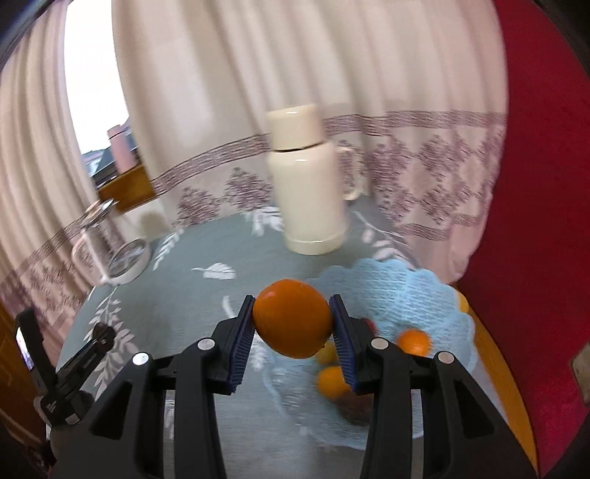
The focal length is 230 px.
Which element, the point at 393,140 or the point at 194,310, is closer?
the point at 194,310

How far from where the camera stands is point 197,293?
37.2 centimetres

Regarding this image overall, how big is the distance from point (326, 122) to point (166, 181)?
0.447 metres

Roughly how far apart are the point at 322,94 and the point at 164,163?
440 millimetres

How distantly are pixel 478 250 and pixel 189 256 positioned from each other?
3.747 ft

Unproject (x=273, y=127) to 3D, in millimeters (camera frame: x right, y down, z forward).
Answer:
(-28, -172, 305)

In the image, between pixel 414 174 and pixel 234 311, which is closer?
pixel 234 311

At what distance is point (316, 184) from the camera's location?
33.2 centimetres

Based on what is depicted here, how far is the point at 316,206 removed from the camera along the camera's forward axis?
352 millimetres

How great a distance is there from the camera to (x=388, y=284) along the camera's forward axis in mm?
266

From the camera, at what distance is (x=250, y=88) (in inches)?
17.42

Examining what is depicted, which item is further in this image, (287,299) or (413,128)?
(413,128)

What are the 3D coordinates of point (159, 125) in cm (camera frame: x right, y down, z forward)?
(-34.0, -30.0, 45.0)

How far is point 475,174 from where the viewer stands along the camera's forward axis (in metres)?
0.591

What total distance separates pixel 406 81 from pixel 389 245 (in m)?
0.489

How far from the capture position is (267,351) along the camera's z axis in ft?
0.866

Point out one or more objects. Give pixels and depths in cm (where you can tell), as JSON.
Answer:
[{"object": "blue bowl", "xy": [431, 294], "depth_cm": 22.6}, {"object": "red chair", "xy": [545, 184]}]

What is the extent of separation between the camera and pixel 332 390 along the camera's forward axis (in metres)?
0.182
